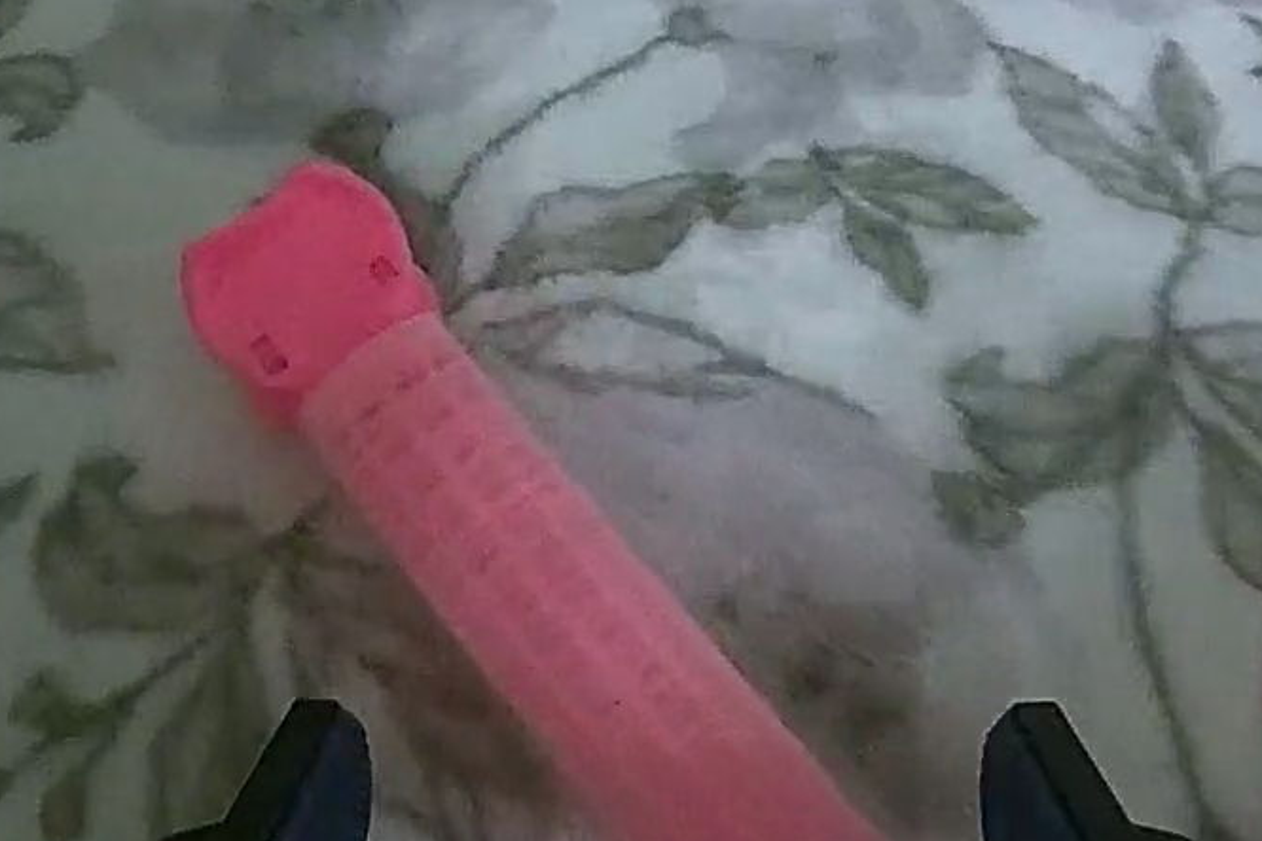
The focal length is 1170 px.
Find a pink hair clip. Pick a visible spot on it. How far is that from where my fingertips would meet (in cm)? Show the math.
Where the fingertips would meet: pixel (664, 725), depth ~ 13.1 cm
Pink hair clip: pixel (523, 544), depth ~ 11.9 cm
Ahead = object depth - fingertip depth = 11.9 - 13.1 = -1.2 cm
Right of the fingertips ~ -1.4 cm
Down from the fingertips ~ -2.2 cm
Straight-line distance = sqrt(ahead**2 + right**2 + down**2) = sqrt((-1.2)**2 + (-1.4)**2 + (-2.2)**2) = 2.9 cm
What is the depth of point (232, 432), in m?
0.144
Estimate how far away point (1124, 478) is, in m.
0.150
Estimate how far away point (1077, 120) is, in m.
0.179
